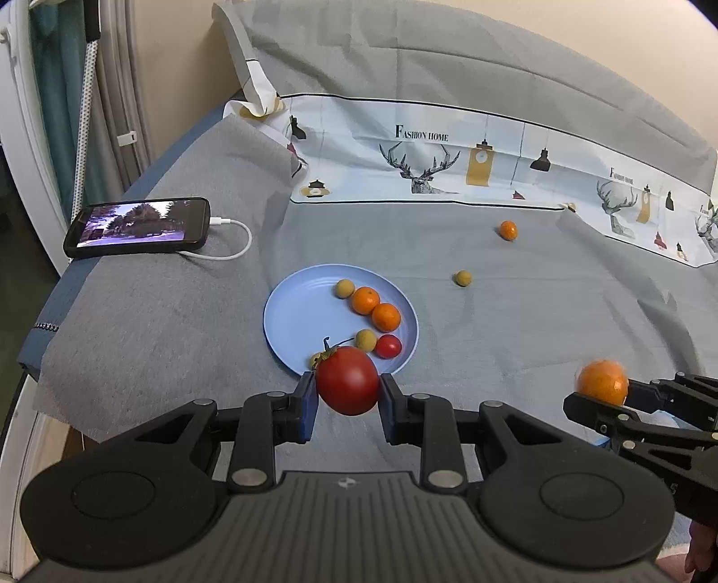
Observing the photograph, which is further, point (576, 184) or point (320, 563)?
point (576, 184)

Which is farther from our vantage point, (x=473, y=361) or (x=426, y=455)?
(x=473, y=361)

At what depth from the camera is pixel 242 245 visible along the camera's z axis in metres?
0.341

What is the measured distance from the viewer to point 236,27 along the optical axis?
0.452m

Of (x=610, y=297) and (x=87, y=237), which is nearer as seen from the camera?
(x=87, y=237)

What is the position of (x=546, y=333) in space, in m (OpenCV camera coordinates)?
(0.312, 0.052, 0.465)

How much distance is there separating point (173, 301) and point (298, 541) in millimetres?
273

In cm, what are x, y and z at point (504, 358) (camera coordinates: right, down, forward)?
(21.7, 8.1, 43.0)

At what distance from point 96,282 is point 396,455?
1.143 feet

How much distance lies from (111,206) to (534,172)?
0.860 m

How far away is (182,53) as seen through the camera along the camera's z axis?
25.44 inches

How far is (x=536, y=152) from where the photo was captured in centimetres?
66.2

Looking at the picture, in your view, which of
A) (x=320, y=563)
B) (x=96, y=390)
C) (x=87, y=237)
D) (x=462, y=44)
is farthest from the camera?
(x=462, y=44)

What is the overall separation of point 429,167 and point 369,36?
0.333 m

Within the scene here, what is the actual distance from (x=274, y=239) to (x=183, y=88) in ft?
2.148

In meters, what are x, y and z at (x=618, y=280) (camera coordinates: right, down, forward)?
(0.598, -0.045, 0.567)

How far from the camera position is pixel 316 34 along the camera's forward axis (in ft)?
1.713

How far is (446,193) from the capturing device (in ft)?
2.267

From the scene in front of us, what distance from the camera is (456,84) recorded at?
585mm

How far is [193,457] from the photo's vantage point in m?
0.066

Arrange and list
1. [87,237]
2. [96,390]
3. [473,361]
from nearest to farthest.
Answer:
[96,390]
[87,237]
[473,361]

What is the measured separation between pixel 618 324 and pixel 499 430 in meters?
0.629

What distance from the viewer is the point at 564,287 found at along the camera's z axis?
0.539 metres
